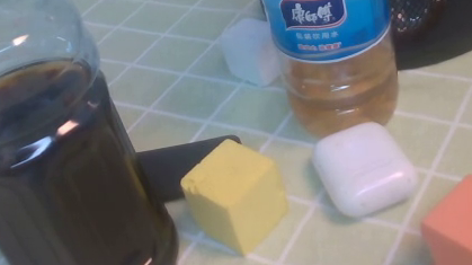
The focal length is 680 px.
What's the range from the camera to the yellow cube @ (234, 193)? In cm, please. 36.7 centimeters.
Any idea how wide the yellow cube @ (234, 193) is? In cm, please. 5.7 centimeters.
